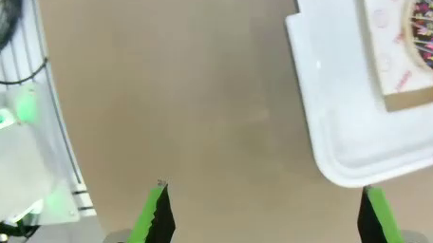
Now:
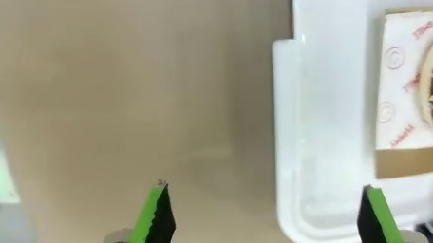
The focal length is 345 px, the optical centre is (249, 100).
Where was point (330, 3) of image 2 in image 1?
out of view
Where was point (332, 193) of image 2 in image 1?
[356, 137]
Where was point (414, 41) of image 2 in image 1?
[393, 3]
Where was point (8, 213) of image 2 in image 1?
out of view
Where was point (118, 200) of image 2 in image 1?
[178, 176]
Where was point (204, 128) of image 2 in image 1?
[244, 98]
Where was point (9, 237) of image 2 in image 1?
out of view
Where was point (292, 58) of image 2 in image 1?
[301, 27]
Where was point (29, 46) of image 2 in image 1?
[94, 55]
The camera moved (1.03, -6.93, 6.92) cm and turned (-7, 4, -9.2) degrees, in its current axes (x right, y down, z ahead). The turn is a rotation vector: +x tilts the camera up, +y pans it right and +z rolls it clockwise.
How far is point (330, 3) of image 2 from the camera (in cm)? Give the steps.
Match in image 1: out of view, so can't triangulate
Depth by eye ≈ 24.0 cm
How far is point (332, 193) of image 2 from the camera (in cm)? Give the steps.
Match in image 1: (356, 137)
Lens distortion: small
With the camera's turn undone = (356, 137) rotated by (7, -4, 9.2) degrees = (326, 109)
Shift in y = 109 - 193 = -84 px
Pixels from centre = 109 - 100 = 9 px
Depth = (focal length * move down - pixels from centre * move ahead) / shift = (345 * (-6.93) - 9 * 6.92) / (-84) = (-2390.85 - 62.28) / (-84) = -2453.13 / (-84) = 29.2 cm
